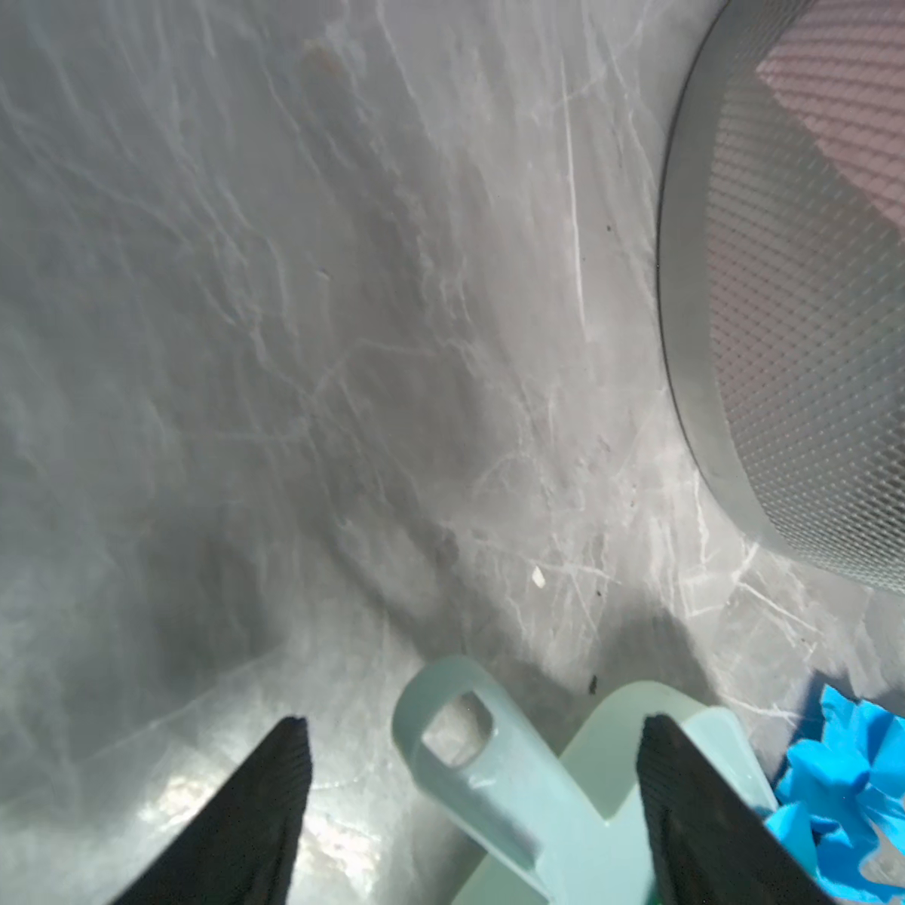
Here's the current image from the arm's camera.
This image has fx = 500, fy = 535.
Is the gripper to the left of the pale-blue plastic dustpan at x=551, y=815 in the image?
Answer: Yes
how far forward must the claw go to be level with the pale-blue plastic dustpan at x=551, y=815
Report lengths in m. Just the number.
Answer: 0.009
